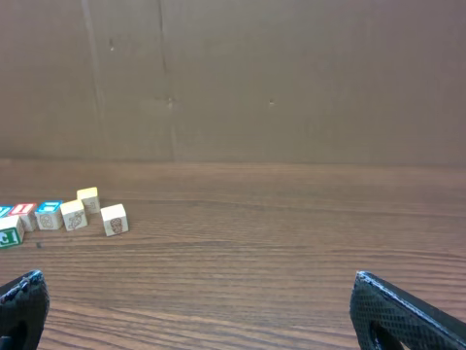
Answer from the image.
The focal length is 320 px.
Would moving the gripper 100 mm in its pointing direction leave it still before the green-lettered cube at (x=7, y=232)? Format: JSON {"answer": true}
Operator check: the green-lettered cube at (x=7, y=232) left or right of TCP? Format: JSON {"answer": "left"}
